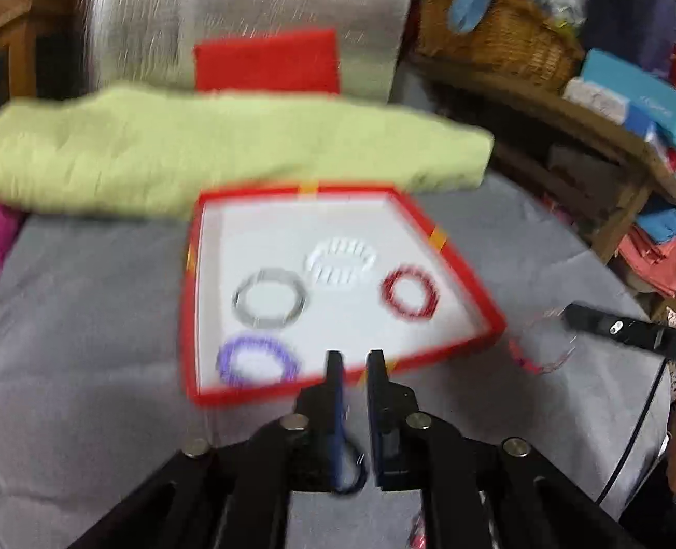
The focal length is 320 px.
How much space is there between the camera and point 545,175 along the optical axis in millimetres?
733

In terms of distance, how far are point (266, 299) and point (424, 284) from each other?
0.155 m

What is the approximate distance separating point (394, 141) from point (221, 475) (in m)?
0.503

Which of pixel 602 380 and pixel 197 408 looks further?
pixel 602 380

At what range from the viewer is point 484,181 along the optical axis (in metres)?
0.587

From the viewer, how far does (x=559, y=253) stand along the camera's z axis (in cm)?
43.4

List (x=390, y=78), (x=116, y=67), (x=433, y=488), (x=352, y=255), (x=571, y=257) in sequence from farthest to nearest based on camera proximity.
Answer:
(x=390, y=78) > (x=116, y=67) > (x=571, y=257) > (x=352, y=255) > (x=433, y=488)

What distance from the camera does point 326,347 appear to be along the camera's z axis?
0.252 m

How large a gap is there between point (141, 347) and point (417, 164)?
1.450ft

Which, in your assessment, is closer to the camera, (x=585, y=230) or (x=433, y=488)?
(x=433, y=488)

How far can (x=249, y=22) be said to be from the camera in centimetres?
66.6

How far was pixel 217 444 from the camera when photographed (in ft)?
0.600

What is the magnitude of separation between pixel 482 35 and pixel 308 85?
1.560 ft

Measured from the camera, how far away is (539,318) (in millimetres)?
310

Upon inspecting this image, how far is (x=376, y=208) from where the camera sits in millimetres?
422

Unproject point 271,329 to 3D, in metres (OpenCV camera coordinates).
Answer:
(-0.055, 0.046, 0.257)

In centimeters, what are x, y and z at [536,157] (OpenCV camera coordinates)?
(61.9, -37.0, 80.8)

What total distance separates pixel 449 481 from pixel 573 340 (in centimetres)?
33.9

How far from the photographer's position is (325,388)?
0.319ft

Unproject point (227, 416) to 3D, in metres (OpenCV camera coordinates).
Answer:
(-0.079, 0.100, 0.200)

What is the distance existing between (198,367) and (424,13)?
0.948m

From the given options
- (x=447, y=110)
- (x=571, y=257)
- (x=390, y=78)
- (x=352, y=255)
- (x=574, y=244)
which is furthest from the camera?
(x=447, y=110)
